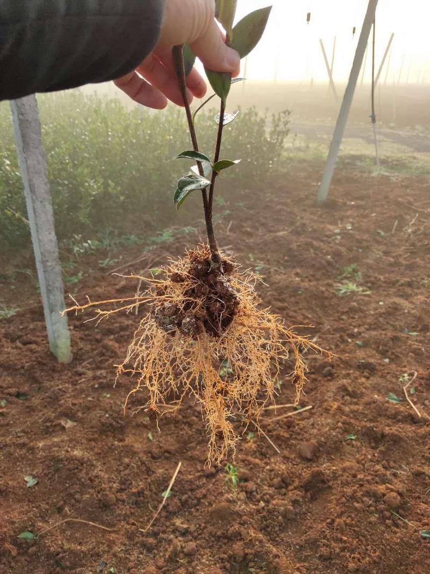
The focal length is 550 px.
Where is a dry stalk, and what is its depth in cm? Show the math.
Pixel: (164, 498)
Endpoints: (145, 532), (181, 463)
Size in the image = √((181 - 145)² + (532 - 463)²) = 78 px
True size ≈ 19.0 cm
Distance = focal length × true size / size in the image = 550 × 19.0 / 78 = 134.0 cm
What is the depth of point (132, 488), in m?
1.356
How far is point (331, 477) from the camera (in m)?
1.383
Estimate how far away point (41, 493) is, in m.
1.331
